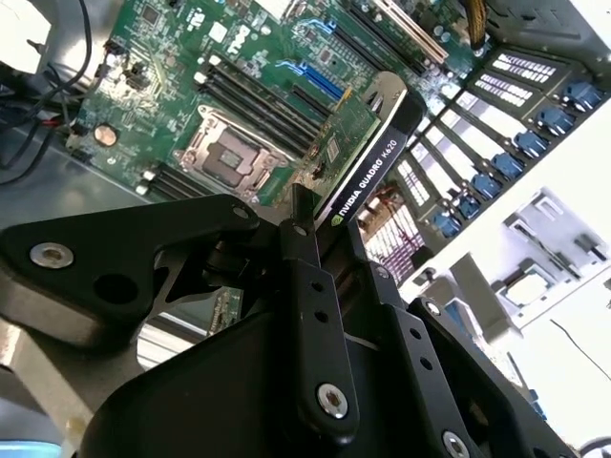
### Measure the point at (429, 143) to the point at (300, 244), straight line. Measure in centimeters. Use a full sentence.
The estimated distance from the point at (300, 244) to the point at (429, 143) is 29.1 centimeters.

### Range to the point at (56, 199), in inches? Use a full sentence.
From the lens, the point at (56, 199) is about 13.0 inches away.

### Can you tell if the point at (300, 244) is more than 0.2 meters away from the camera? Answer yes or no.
No.

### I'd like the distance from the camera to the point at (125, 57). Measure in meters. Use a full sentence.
The range from the camera to the point at (125, 57) is 0.338 meters.

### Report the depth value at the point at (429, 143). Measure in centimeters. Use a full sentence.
Measured from the camera, the point at (429, 143) is 35.9 centimeters away.

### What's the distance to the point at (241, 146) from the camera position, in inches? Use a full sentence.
The depth of the point at (241, 146) is 15.0 inches.

